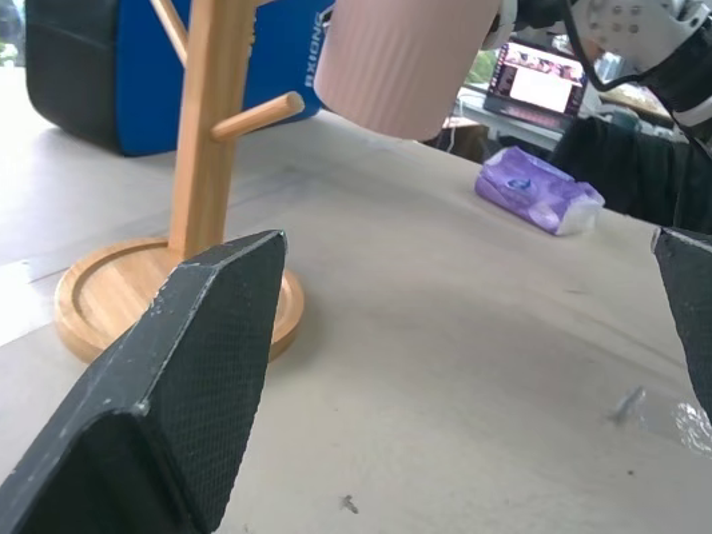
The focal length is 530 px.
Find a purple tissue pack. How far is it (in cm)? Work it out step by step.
Pixel: (564, 206)
Endpoints: (483, 164), (594, 221)
Span in the image = sqrt((594 - 483)^2 + (221 - 164)^2) = 125 px
Actual span: about 13.8 cm
Distance from the camera = focal length * actual span / span in the image = 530 * 13.8 / 125 = 58.5 cm
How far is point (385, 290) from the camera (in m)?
0.362
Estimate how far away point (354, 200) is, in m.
0.498
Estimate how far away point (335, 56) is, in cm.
27.9
